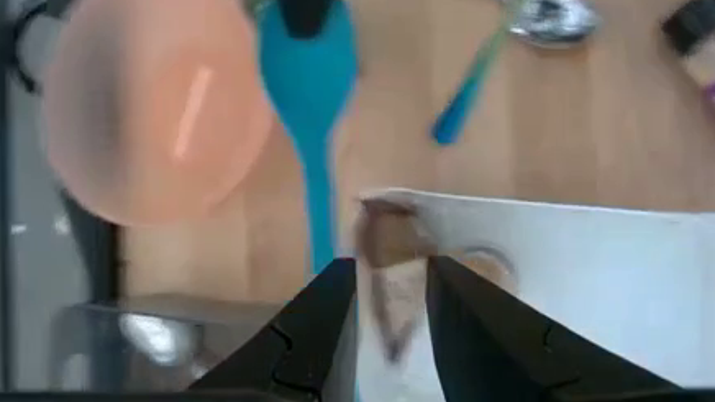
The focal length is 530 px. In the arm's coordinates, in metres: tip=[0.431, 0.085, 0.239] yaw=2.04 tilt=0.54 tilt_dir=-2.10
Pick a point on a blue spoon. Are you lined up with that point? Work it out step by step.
Blue spoon: at (309, 61)
Where the gripper would land: (470, 247)
Gap right in the picture ≈ -0.042 m
Gap up in the picture ≈ 0.068 m
Picture right, in the arm's axes = (cos(yaw), sin(yaw)) = (cos(2.04), sin(2.04)) = (-0.452, 0.892)
Picture up, in the arm's axes = (-sin(yaw), cos(yaw)) = (-0.892, -0.452)
Move = gap right · picture right + gap up · picture up = -0.042 · (-0.452, 0.892) + 0.068 · (-0.892, -0.452) = (-0.042, -0.068) m
Goal = tip + move = (0.431, 0.085) + (-0.042, -0.068) = (0.389, 0.017) m
Distance to move = √((-0.042)² + (-0.068)²) = 0.080 m
Lined up (within 0.02 m)? 0.080 ≥ 0.02, so no
